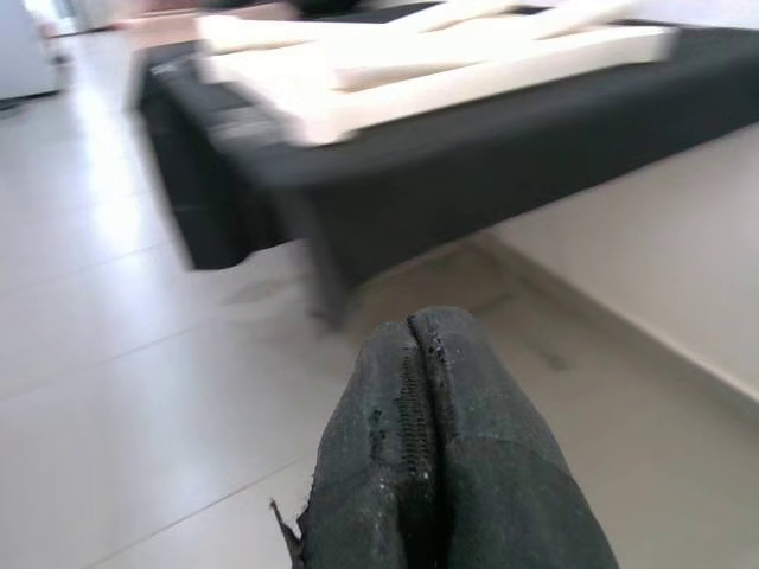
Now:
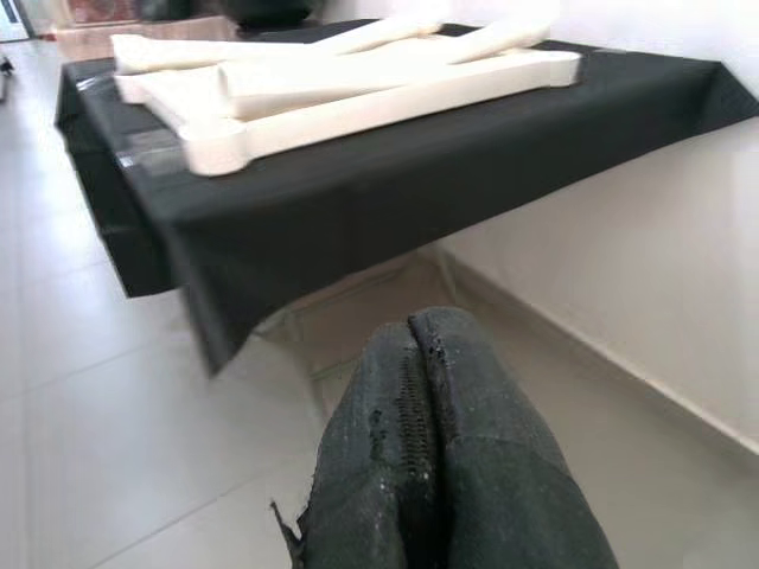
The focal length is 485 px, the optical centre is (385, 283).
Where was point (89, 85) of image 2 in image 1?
[165, 69]
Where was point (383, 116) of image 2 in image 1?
[464, 96]
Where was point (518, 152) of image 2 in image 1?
[604, 131]
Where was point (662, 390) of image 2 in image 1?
[730, 382]
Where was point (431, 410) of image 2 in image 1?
on the gripper
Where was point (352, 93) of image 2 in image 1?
[434, 72]
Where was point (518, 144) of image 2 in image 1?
[604, 123]
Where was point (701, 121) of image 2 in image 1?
out of view
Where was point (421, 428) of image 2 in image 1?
on the gripper
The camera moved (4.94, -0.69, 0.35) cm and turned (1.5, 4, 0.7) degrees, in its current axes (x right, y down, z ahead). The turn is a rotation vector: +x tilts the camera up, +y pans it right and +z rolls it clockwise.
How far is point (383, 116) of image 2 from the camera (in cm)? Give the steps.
Match in image 1: (464, 96)
Lens distortion: small
Without the rotation = (464, 96) rotated by (-1.5, -4, -0.7) degrees = (427, 111)
Disparity in x = 427 − 383 = 44 px
Pixels from centre = 427 − 385 = 42 px
Depth = (focal length × move right − pixels from centre × move ahead) / disparity = (485 × 4.94 − 42 × 0.35) / 44 = (2395.9 − 14.7) / 44 = 2381.2 / 44 = 54.1 cm
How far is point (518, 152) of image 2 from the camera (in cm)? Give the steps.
Match in image 1: (604, 131)
Lens distortion: small
Without the rotation = (604, 131) rotated by (-1.5, -4, -0.7) degrees = (561, 147)
Disparity in x = 561 − 518 = 43 px
Pixels from centre = 561 − 385 = 176 px
Depth = (focal length × move right − pixels from centre × move ahead) / disparity = (485 × 4.94 − 176 × 0.35) / 43 = (2395.9 − 61.6) / 43 = 2334.3 / 43 = 54.3 cm
